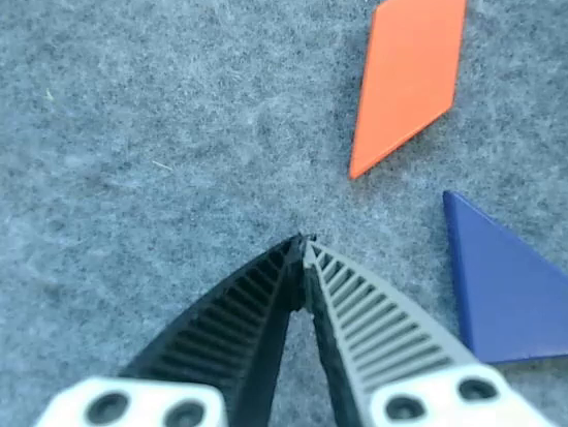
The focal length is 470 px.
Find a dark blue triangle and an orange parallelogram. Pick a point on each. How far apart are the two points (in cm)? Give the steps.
Dark blue triangle: at (512, 294), depth ≈ 12.1 cm
Orange parallelogram: at (413, 61), depth ≈ 12.6 cm
Difference across the image ≈ 6.6 cm
Depth difference = 12.6 - 12.1 = 0.5 cm
Straight-line distance = √(difference across the image² + depth difference²) = √(6.6² + 0.5²) = 6.6 cm
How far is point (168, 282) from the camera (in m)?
0.131
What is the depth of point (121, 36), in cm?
13.7
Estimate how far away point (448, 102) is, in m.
0.125
